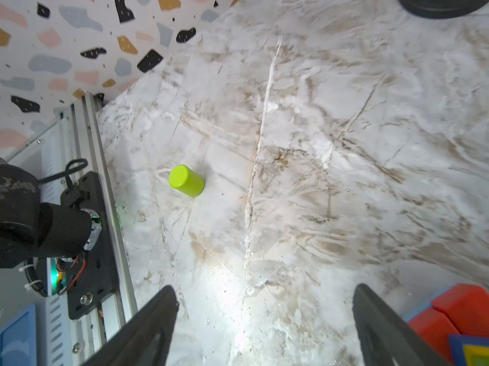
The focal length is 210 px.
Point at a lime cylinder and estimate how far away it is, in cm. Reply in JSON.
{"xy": [186, 181], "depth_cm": 26.4}
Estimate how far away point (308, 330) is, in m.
0.204
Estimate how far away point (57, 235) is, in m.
0.265
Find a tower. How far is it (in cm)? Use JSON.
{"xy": [459, 311], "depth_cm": 14.6}
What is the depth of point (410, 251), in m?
0.203
